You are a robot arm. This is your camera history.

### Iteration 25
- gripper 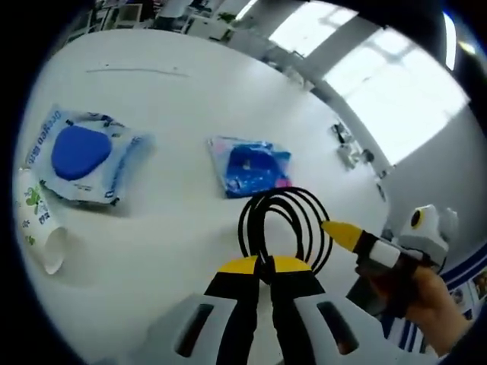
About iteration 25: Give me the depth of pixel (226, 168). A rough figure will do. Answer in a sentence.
Seen from the camera, pixel (226, 168) lies at a depth of 8 in.

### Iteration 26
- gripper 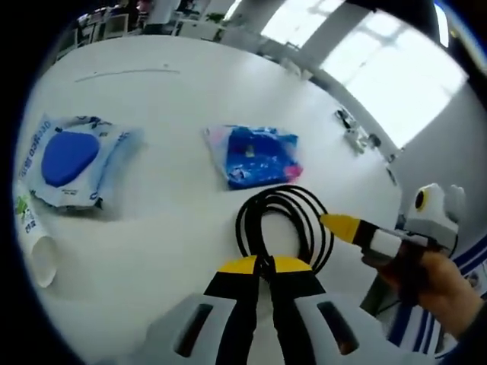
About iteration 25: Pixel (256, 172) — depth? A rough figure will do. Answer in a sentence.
Pixel (256, 172) appears at a camera distance of 10 in.
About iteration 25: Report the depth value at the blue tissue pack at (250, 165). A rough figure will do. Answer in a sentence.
The blue tissue pack at (250, 165) is at a depth of 10 in.
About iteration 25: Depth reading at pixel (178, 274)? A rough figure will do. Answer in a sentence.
In camera coordinates, pixel (178, 274) has a depth of 5 in.
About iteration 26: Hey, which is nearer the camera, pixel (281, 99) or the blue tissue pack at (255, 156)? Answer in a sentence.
Of pixel (281, 99) and the blue tissue pack at (255, 156), nearest the camera position is the blue tissue pack at (255, 156).
